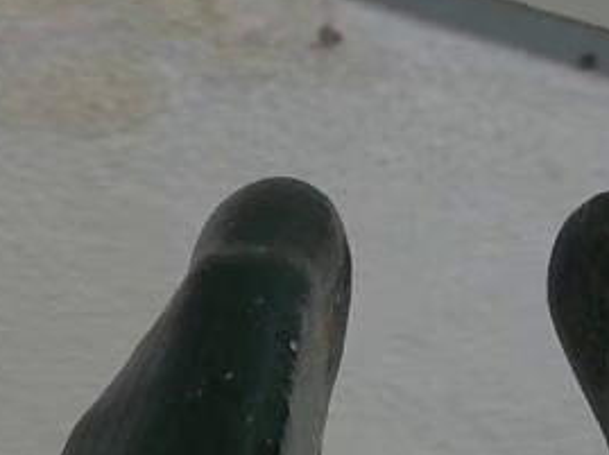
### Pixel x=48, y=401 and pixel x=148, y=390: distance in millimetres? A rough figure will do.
183

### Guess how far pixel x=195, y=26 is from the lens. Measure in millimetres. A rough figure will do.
180

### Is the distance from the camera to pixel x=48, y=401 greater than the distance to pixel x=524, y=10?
yes

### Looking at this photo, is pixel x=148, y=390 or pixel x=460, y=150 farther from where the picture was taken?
pixel x=460, y=150

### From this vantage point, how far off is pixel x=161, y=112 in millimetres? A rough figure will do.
191

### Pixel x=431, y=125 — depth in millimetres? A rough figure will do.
191

